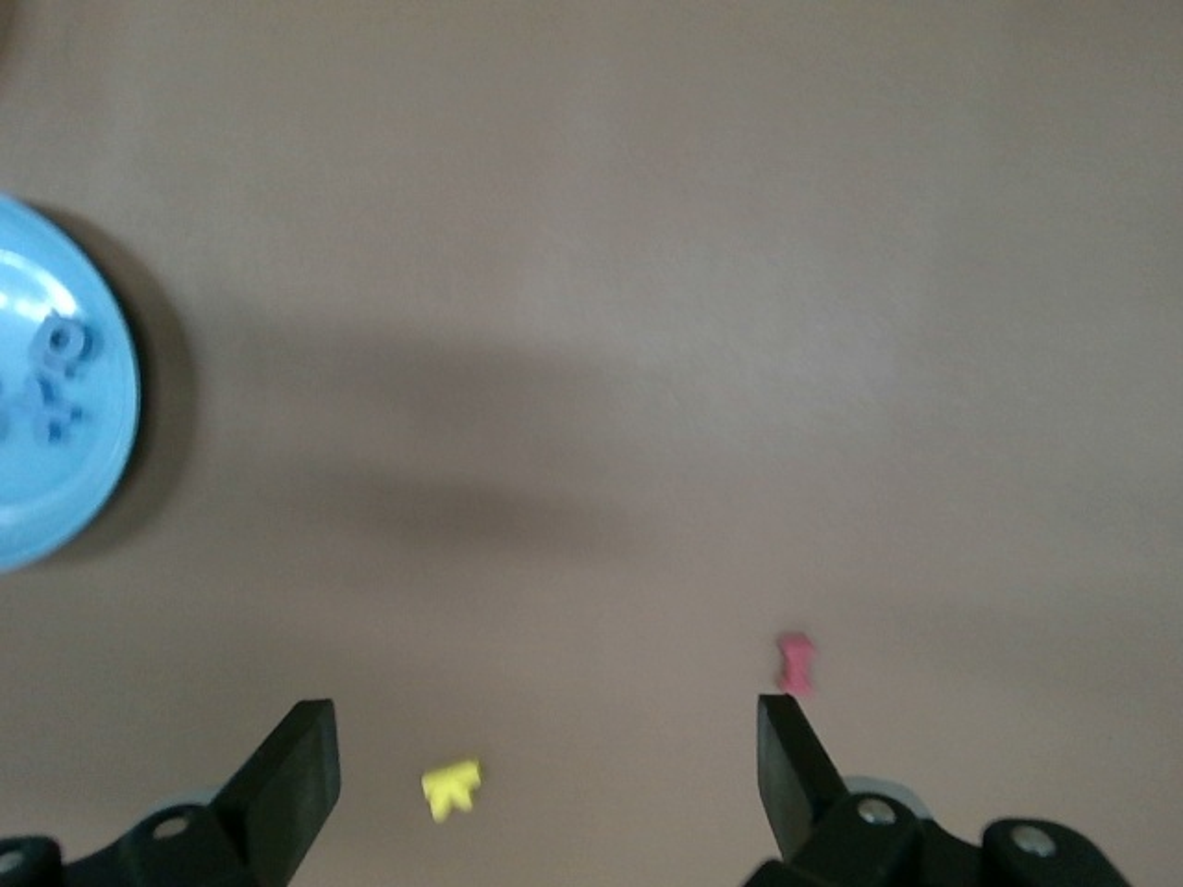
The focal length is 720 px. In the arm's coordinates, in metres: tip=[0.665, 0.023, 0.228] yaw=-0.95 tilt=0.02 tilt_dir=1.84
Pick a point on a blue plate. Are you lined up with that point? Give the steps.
Blue plate: at (67, 355)
Where the gripper would land: (579, 509)
Offset right in the image ≈ -0.268 m
Offset up in the image ≈ 0.086 m
Image right, in the arm's axes = (cos(yaw), sin(yaw)) = (cos(-0.95), sin(-0.95)) = (0.582, -0.813)
Image up, in the arm's axes = (-sin(yaw), cos(yaw)) = (0.813, 0.582)
Move = offset right · image right + offset up · image up = -0.268 · (0.582, -0.813) + 0.086 · (0.813, 0.582) = (-0.086, 0.268) m
Target = tip + move = (0.665, 0.023) + (-0.086, 0.268) = (0.579, 0.291) m
Distance to move = √((-0.086)² + 0.268²) = 0.281 m
Lined up (within 0.02 m)? 0.281 ≥ 0.02, so no
